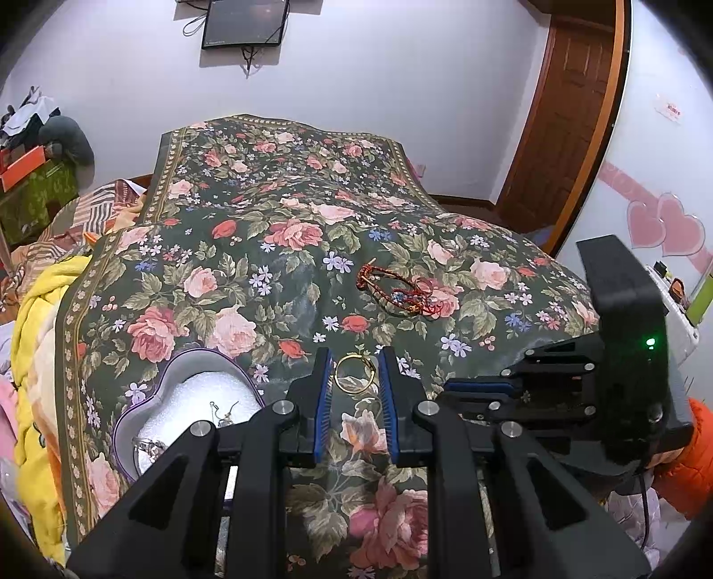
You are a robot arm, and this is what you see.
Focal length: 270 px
(1) What's the distance from my viewpoint to the surface at (455, 494) in inches? Tell me briefly.
Solution: Depth: 1.8 inches.
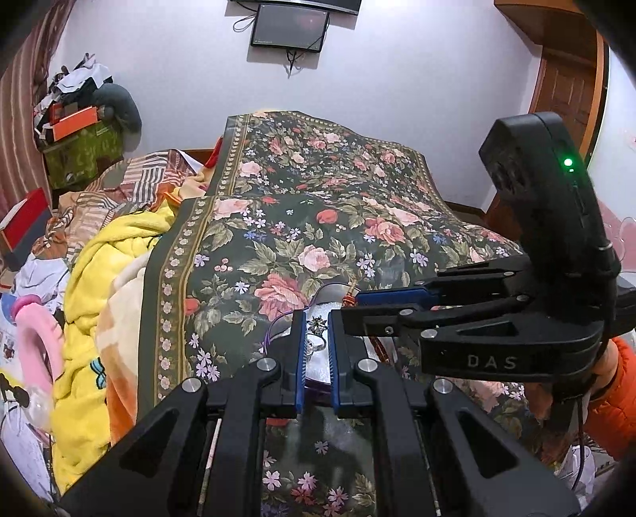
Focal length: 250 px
(2) What's the distance from my viewpoint to the surface at (448, 164) in inches? Tell me briefly.
Solution: Depth: 67.4 inches.
